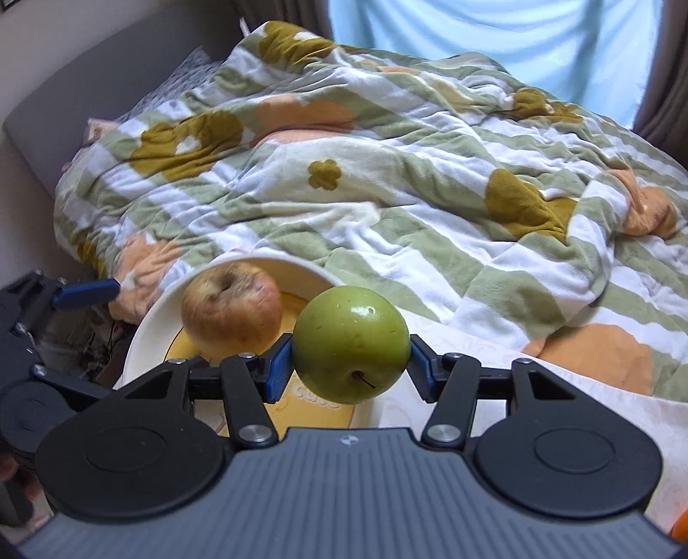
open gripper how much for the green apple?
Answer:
4.7 centimetres
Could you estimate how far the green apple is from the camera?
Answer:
11.2 centimetres
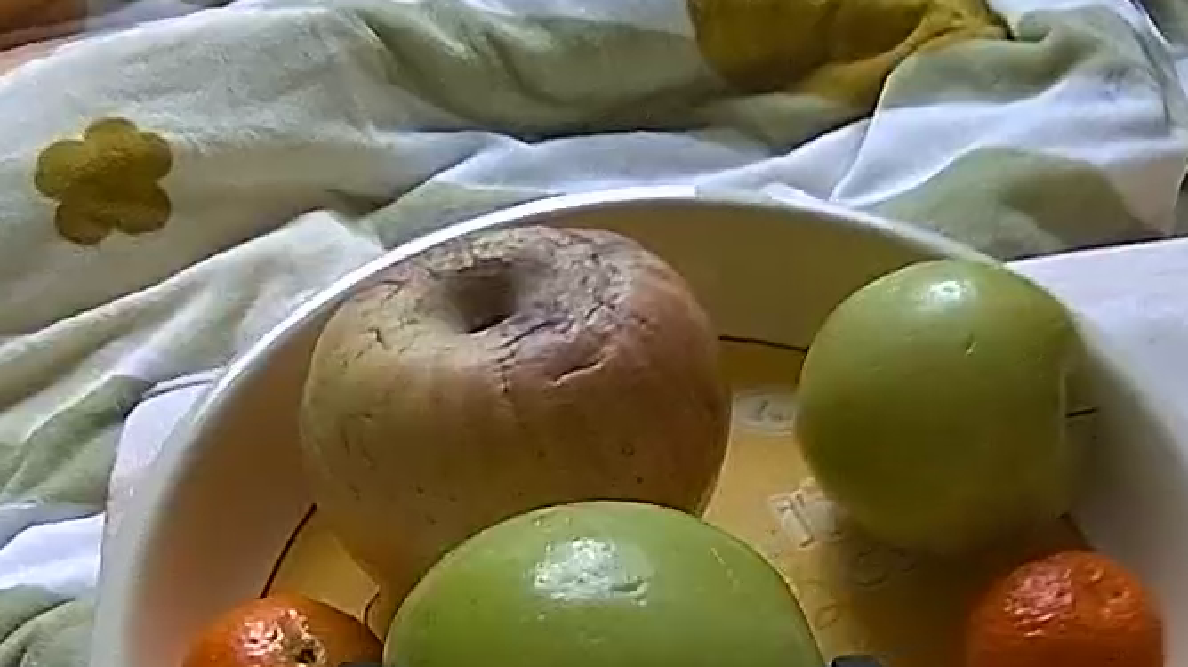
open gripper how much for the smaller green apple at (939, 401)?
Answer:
4.9 centimetres
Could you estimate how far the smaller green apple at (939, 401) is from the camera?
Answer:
21.5 centimetres
